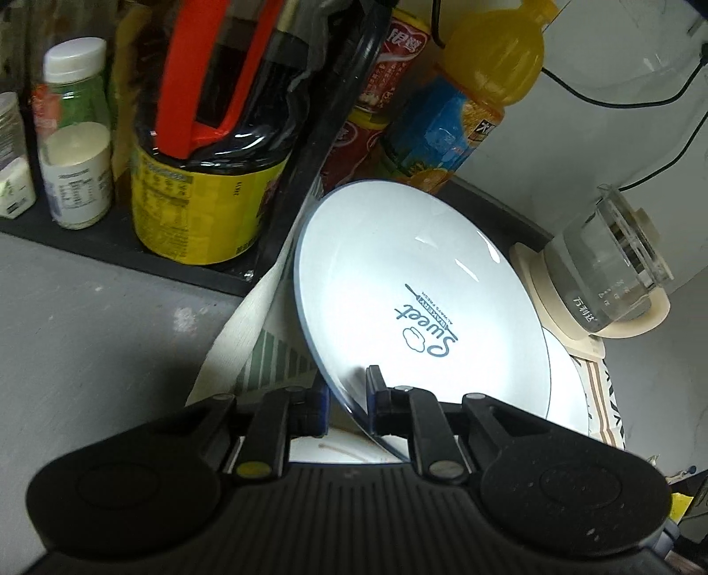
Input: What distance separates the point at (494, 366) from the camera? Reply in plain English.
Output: In camera coordinates, the point at (494, 366) has a depth of 21.0 cm.
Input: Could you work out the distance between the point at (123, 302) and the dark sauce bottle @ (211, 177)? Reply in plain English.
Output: In the real scene, the point at (123, 302) and the dark sauce bottle @ (211, 177) are separated by 11.3 cm, point to point.
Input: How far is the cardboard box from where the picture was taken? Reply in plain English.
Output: I don't see the cardboard box anywhere in the frame.
